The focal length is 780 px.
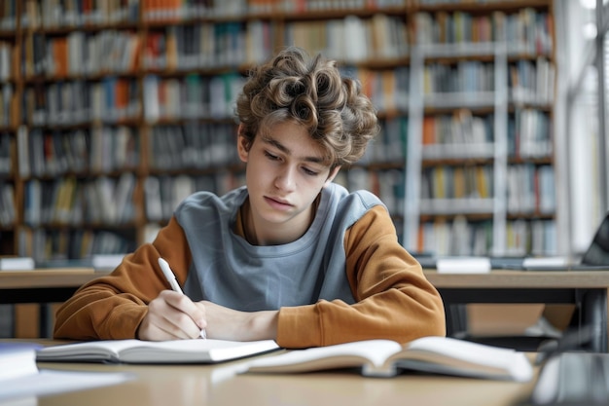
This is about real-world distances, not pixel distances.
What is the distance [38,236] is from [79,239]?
12.3 inches

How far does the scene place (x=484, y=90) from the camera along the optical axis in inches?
197

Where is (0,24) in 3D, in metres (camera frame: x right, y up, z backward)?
(-2.18, 1.28, -5.62)

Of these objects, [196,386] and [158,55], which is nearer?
[196,386]

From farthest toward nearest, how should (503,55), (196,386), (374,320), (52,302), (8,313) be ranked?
(503,55) > (8,313) > (52,302) > (374,320) > (196,386)

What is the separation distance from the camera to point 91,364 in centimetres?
106

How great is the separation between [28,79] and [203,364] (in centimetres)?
499

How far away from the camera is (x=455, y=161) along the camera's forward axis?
198 inches

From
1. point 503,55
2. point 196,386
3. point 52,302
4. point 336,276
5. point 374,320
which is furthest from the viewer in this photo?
point 503,55

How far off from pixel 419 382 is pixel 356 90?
85 centimetres

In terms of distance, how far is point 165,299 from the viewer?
126cm

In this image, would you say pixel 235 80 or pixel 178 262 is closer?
pixel 178 262

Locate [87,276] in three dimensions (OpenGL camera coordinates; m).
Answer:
(-0.55, -0.19, -1.97)

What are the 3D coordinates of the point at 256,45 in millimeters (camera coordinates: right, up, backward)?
(-325, 1065, -5285)

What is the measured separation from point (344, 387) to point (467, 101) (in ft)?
14.3

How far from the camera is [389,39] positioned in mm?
5102

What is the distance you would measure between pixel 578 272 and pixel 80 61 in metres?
4.49

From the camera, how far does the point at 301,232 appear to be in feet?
5.33

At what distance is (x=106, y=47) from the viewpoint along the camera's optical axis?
5414 mm

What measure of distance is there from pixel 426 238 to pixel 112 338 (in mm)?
3861

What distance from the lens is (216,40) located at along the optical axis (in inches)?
210

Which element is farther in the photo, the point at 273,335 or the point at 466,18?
the point at 466,18

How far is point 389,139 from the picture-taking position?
16.6 ft
